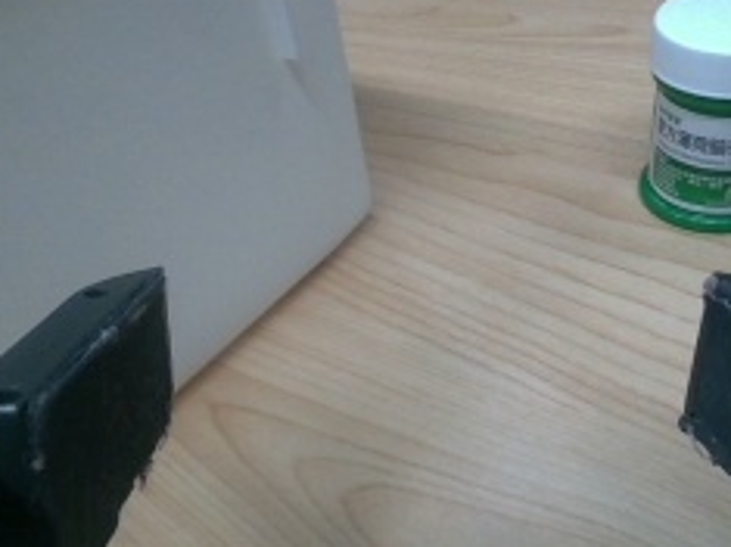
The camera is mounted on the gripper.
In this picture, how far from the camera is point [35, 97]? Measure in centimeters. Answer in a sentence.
The distance between the lens and point [35, 97] is 12.1 cm.
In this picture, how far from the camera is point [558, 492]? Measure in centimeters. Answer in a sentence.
The distance between the lens and point [558, 492] is 14.2 cm.
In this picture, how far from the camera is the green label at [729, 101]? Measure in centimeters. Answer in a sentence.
The distance between the lens and the green label at [729, 101] is 16.2 cm.
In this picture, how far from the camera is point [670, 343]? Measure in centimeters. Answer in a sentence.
The distance between the lens and point [670, 343] is 16.4 cm.
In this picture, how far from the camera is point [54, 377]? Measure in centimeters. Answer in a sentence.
The distance between the lens and point [54, 377] is 6.6 cm.
